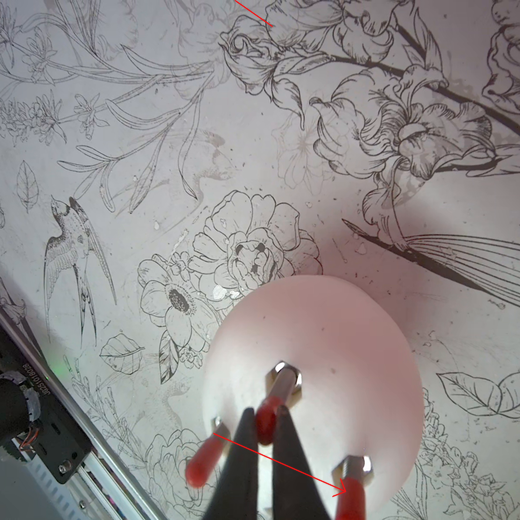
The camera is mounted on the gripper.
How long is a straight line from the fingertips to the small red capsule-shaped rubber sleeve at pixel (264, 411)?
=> 5 millimeters.
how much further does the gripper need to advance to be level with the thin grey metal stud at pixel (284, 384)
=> 18 millimeters.
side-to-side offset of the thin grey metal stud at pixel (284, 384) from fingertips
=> 7 millimeters right.
